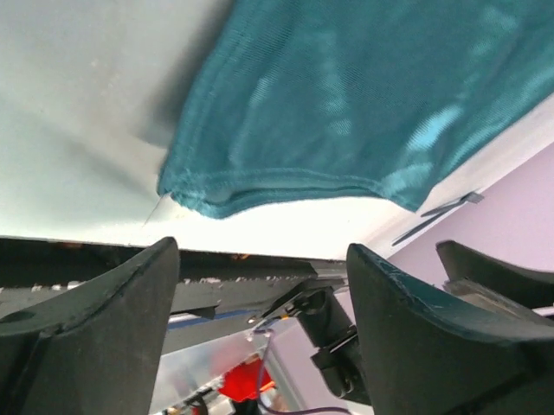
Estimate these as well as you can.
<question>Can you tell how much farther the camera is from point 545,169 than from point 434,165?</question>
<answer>42.9cm</answer>
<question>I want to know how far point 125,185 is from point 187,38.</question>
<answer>5.5cm</answer>
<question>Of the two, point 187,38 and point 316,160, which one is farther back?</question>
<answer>Point 316,160</answer>
